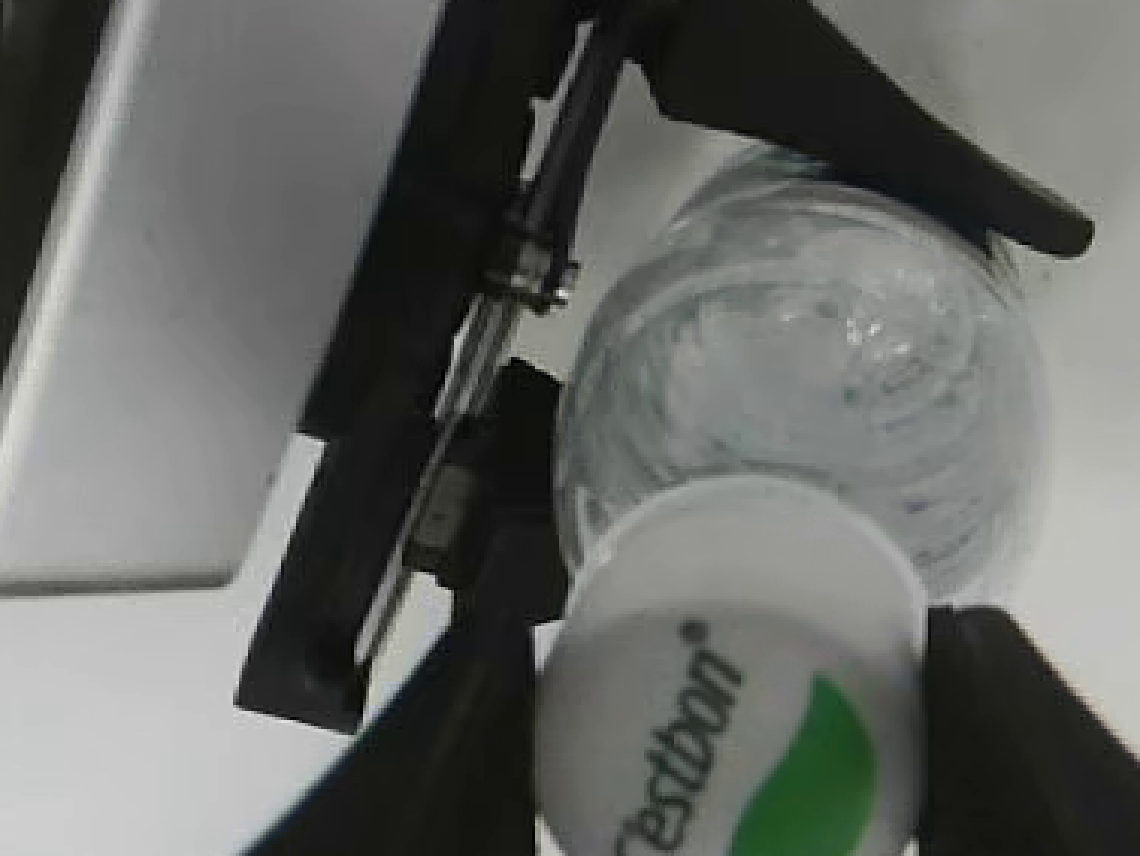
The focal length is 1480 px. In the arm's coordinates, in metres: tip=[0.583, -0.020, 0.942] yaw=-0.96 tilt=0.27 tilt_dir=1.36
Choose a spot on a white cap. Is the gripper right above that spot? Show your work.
White cap: pixel (733, 751)
Spot straight below the gripper: (734, 720)
Gap right in the picture ≈ 0.001 m
Gap up in the picture ≈ -0.001 m
Picture right, in the arm's axes = (cos(yaw), sin(yaw)) = (cos(-0.96), sin(-0.96)) = (0.574, -0.819)
Picture up, in the arm's axes = (-sin(yaw), cos(yaw)) = (0.819, 0.574)
Move = gap right · picture right + gap up · picture up = 0.001 · (0.574, -0.819) + (-0.001) · (0.819, 0.574) = (0.000, -0.001) m
Goal = tip + move = (0.583, -0.020) + (0.000, -0.001) = (0.583, -0.021) m
Length of the move = √(0.000² + (-0.001)²) = 0.001 m
Lined up (within 0.02 m)? 0.001 < 0.02, so yes
